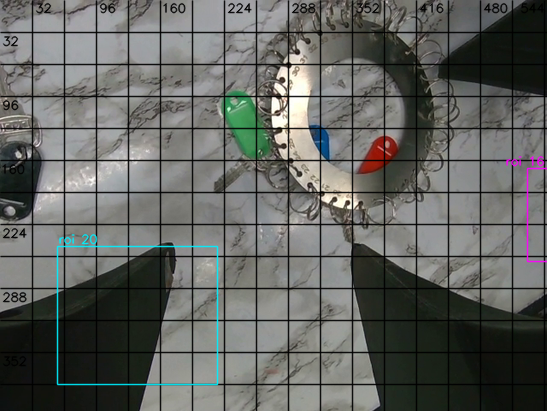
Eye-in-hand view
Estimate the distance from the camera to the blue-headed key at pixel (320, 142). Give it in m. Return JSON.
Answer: {"value_m": 0.246}
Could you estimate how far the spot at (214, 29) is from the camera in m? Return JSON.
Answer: {"value_m": 0.221}
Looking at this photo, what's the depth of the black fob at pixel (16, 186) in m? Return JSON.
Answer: {"value_m": 0.199}
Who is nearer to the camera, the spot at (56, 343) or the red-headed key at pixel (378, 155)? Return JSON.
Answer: {"value": "spot at (56, 343)"}
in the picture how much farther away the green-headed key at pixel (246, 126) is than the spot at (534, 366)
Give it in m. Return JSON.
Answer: {"value_m": 0.183}
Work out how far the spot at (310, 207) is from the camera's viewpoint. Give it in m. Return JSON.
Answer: {"value_m": 0.246}
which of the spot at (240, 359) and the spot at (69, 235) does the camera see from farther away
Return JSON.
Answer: {"value": "spot at (240, 359)"}
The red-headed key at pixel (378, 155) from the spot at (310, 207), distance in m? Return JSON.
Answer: {"value_m": 0.071}
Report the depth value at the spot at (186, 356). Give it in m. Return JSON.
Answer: {"value_m": 0.247}
